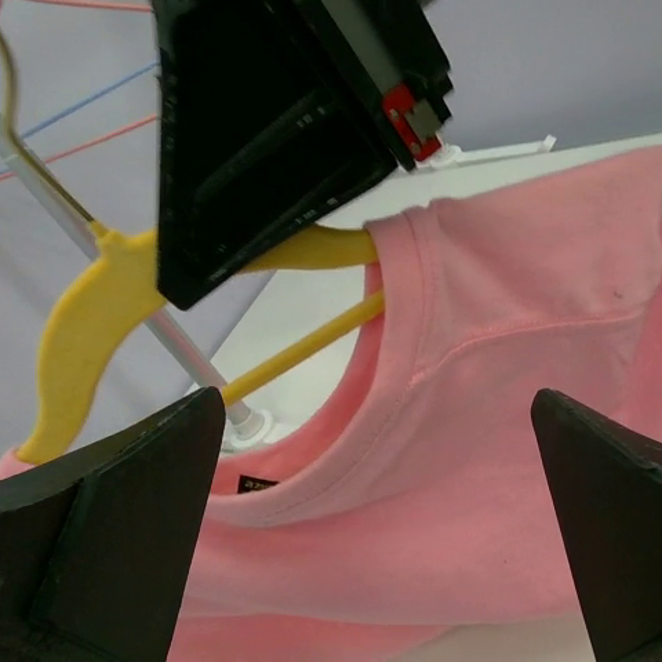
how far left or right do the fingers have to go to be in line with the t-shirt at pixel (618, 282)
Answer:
Right by 8.9 centimeters.
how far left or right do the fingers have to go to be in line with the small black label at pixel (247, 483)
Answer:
Left by 5.5 centimeters.
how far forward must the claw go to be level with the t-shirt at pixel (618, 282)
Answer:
6.7 centimeters.
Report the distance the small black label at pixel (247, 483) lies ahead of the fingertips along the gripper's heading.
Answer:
1.1 centimeters.
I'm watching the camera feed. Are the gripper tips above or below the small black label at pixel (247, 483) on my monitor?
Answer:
Above.
